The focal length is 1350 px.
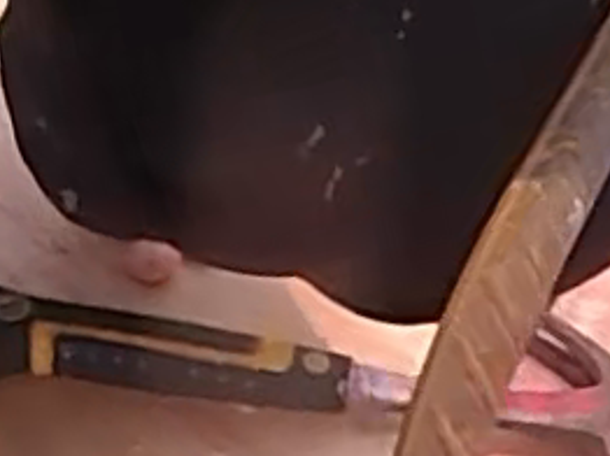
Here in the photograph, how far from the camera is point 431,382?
0.573 feet

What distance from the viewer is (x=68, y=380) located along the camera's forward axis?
55.5 centimetres

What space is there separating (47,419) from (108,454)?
0.030 metres

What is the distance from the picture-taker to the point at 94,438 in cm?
54.2

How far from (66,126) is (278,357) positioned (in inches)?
4.89

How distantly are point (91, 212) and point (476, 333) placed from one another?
0.385m

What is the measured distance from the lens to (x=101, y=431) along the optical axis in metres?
0.545

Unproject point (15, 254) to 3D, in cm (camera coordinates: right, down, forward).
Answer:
(-13.3, 1.3, 61.3)

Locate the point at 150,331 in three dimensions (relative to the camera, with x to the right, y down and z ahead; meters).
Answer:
(-0.062, 0.041, 0.539)

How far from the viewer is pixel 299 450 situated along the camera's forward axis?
1.792 ft

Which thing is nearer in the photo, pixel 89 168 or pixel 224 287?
pixel 89 168

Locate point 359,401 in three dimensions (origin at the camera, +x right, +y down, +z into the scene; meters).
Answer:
(0.021, 0.069, 0.548)

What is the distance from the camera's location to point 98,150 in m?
0.514

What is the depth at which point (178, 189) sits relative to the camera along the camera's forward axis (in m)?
0.500

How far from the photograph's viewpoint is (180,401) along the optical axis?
1.825 feet

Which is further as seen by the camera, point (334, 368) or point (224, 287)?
point (224, 287)

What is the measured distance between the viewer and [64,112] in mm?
521

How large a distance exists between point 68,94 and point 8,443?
0.460ft

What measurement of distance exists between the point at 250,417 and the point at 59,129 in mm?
140

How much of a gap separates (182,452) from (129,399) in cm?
3.3
